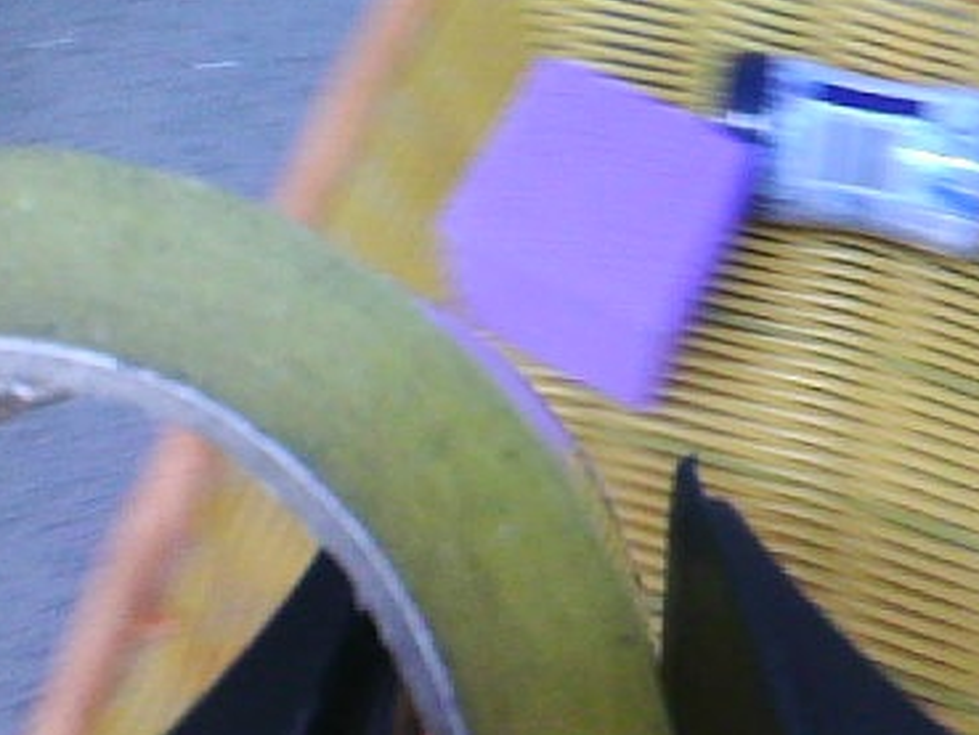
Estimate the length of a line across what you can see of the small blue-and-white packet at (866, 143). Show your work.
Physical size ≈ 4.4 cm
Endpoints: (852, 233), (878, 78)
Size in the image = √((878 - 852)² + (233 - 78)²) = 157 px
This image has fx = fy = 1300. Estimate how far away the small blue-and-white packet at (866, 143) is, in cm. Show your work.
Distance from the camera = focal length · physical size / size in the image = 1300 · 4.4 / 157 = 36.4 cm
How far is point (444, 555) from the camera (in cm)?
9.6
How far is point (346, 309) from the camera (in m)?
0.099
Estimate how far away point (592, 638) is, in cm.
9.6
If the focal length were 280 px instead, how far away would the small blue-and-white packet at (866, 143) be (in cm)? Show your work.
Distance from the camera = focal length · physical size / size in the image = 280 · 4.4 / 157 = 7.8 cm
